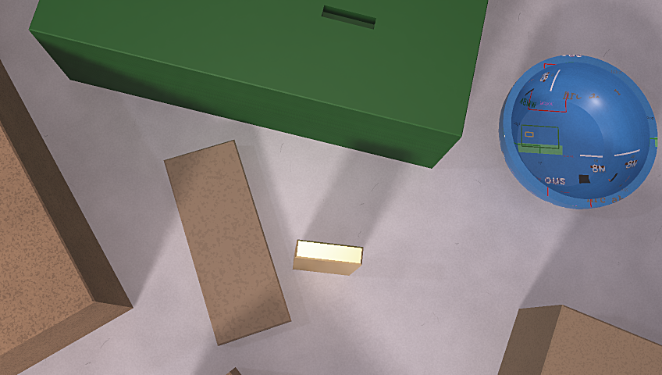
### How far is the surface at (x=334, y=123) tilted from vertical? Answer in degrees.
about 0 deg

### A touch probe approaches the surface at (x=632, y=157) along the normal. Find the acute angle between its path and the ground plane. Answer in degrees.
about 20 deg

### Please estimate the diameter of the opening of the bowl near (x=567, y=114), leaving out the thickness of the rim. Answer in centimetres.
about 8 centimeters

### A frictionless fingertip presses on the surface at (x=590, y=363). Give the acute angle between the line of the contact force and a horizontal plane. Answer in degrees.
about 90 deg

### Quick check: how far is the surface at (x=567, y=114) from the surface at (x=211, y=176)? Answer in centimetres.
about 20 centimeters

